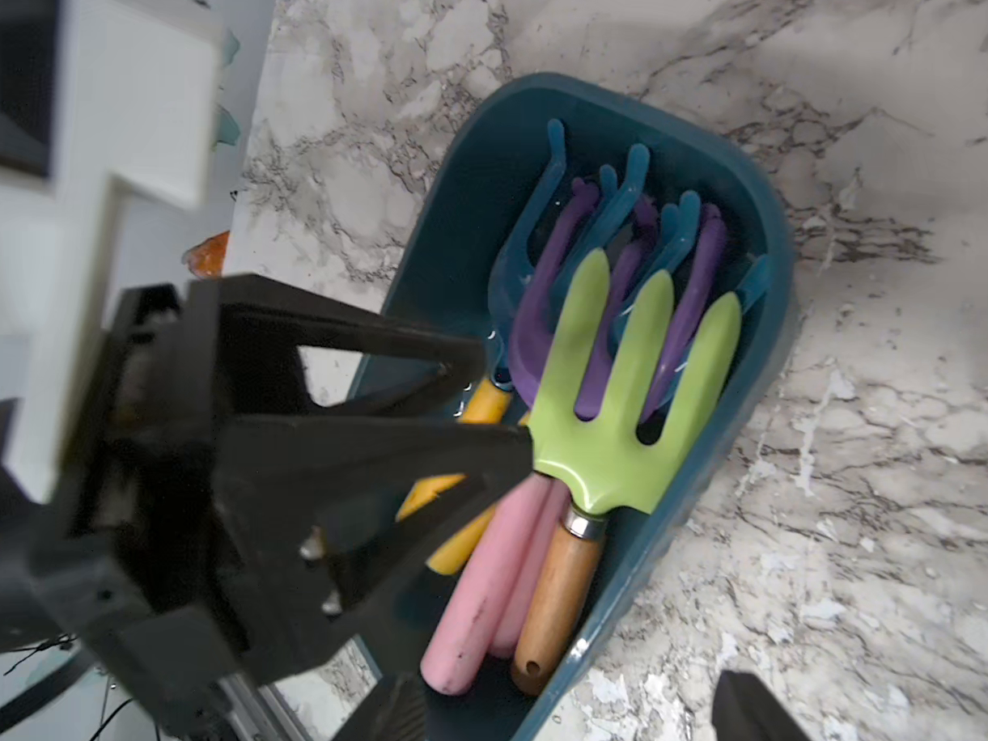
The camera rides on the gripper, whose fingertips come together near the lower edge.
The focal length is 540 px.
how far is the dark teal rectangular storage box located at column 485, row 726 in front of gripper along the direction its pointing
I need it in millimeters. About 84 mm
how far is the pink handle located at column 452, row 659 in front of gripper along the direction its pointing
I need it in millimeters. About 104 mm
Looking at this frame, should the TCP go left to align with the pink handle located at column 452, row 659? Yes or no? Yes
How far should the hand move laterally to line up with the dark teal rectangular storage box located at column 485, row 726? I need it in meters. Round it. 0.03 m left
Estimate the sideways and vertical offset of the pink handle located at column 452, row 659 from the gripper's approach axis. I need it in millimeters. 45 mm left / 113 mm down
